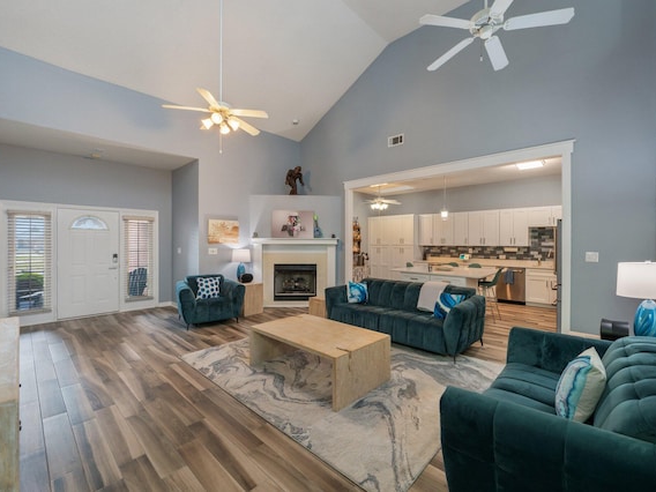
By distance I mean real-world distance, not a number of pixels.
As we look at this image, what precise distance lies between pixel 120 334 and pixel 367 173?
4967mm

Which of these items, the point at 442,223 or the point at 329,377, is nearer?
the point at 329,377

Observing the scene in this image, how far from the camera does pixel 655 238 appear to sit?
323cm

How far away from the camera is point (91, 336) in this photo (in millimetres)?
4722

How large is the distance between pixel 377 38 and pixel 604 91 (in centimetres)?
369

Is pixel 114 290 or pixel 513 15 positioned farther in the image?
pixel 114 290

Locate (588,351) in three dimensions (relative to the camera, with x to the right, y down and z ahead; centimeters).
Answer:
(150, 61, 172)

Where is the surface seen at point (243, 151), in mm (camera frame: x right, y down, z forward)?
(-1791, -2002, 6665)

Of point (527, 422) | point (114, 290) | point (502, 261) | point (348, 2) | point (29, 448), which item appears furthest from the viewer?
point (502, 261)

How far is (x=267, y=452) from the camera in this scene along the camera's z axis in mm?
2107

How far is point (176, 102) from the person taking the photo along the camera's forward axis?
18.3 ft

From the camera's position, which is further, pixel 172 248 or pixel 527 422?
pixel 172 248

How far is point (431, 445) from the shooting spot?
6.92ft

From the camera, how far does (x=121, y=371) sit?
344 centimetres

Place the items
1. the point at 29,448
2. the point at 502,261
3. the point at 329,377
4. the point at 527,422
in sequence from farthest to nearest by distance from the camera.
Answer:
the point at 502,261 > the point at 329,377 > the point at 29,448 > the point at 527,422

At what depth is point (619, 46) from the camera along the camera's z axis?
132 inches

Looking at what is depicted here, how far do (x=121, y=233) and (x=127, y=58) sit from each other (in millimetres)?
3230

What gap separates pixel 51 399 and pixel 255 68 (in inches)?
207

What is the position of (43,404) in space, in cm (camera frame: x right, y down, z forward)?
(-248, 139, 281)

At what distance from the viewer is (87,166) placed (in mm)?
5969

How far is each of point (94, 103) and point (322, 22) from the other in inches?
148

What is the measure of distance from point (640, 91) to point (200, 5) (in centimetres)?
548

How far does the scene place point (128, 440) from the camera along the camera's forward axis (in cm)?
226
